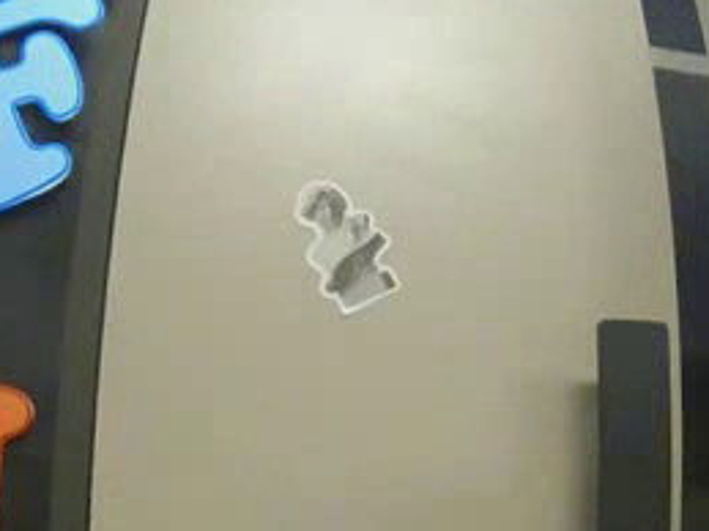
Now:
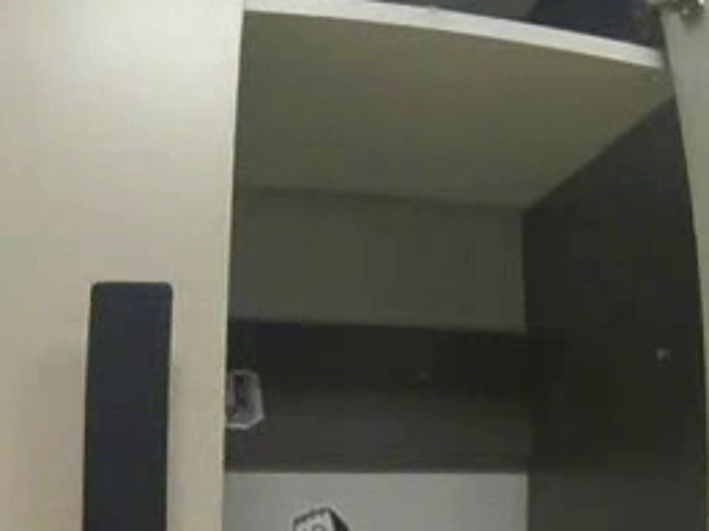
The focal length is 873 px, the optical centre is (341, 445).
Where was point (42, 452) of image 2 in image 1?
[530, 473]
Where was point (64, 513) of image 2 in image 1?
[550, 529]
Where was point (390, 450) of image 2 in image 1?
hidden
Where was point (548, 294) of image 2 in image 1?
out of view
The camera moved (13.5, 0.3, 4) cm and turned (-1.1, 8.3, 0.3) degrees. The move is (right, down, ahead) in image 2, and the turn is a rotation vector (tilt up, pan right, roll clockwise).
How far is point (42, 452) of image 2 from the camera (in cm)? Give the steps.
In image 1: (530, 473)
Lens distortion: too large to triangulate
Depth ~ 31.0 cm
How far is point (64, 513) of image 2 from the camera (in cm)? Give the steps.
In image 1: (550, 529)
Lens distortion: too large to triangulate
Depth ~ 31.0 cm
